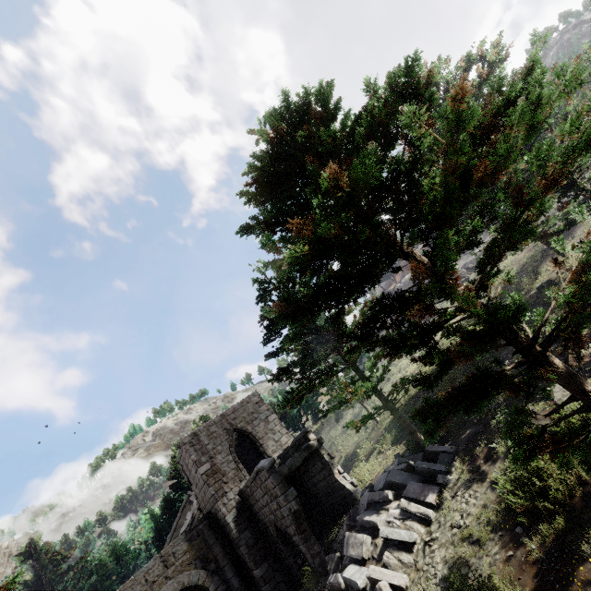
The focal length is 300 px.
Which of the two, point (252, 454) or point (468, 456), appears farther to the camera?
point (252, 454)

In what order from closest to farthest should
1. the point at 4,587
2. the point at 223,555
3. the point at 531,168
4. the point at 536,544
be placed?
the point at 531,168 → the point at 536,544 → the point at 4,587 → the point at 223,555

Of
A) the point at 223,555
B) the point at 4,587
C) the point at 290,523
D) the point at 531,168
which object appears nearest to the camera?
the point at 531,168

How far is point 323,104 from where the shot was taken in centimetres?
435

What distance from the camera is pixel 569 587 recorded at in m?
4.48

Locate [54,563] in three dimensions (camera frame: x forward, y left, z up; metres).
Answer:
(32.56, 26.51, -29.56)

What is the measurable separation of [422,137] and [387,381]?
30074mm

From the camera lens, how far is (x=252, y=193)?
6.29 m

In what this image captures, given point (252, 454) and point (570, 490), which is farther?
point (252, 454)

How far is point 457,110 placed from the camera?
3.01 meters

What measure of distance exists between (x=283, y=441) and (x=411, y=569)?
1307cm

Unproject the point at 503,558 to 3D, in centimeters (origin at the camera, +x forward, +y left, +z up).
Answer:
(591, -416, -525)

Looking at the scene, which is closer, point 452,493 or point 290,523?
point 452,493

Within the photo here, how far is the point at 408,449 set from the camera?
496 inches

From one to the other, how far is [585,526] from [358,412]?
1160 inches

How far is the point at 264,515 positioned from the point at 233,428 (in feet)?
18.7

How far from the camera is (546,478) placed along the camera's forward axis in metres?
5.84

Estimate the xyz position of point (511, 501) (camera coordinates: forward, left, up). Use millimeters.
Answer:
(6230, -4546, -4352)

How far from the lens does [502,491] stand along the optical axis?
7.00m

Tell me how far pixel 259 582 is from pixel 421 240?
19.6 meters

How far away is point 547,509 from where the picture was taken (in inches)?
226

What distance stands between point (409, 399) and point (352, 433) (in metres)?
10.5

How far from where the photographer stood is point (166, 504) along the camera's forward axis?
50000 mm
